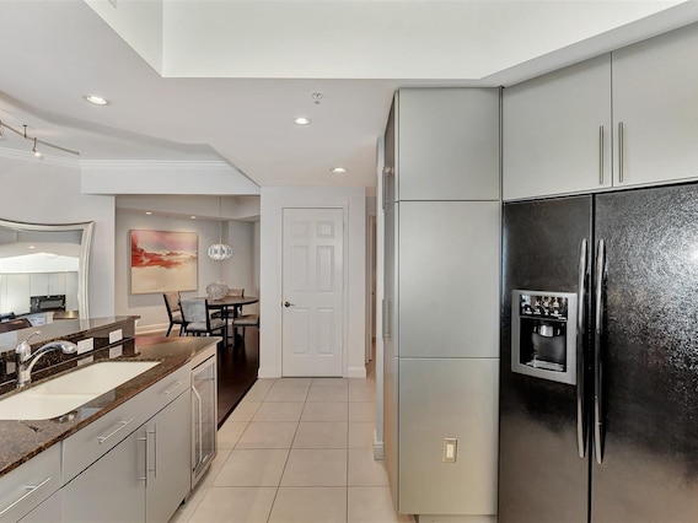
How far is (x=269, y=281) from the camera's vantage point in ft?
14.5

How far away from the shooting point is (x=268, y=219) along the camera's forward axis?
4394 mm

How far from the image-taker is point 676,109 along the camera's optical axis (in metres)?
1.31

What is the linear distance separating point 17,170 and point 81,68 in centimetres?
300

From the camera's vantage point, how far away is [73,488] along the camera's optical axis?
1.22m

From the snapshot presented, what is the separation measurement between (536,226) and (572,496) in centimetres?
126

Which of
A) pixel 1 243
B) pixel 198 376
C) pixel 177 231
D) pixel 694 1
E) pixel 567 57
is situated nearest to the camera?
pixel 694 1

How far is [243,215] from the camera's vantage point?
296 inches

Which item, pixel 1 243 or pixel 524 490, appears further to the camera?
pixel 1 243

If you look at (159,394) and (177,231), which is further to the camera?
(177,231)

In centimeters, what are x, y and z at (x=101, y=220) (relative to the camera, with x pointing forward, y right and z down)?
(435, -312, -52)

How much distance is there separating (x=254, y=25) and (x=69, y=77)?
40.3 inches

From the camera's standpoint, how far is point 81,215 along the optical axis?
423 centimetres

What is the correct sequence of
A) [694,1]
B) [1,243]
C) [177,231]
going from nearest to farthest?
1. [694,1]
2. [1,243]
3. [177,231]

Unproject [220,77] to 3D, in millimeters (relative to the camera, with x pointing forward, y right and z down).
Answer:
(1774, -662, -947)

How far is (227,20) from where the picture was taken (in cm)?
176

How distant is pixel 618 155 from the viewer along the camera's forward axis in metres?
1.44

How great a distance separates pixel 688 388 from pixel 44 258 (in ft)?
18.0

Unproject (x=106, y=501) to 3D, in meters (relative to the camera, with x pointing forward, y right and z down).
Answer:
(1.38, -0.97, 0.96)

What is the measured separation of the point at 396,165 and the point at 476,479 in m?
1.76

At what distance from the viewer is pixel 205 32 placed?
1767 millimetres

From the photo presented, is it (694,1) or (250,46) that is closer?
(694,1)

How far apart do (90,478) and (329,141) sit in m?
2.40
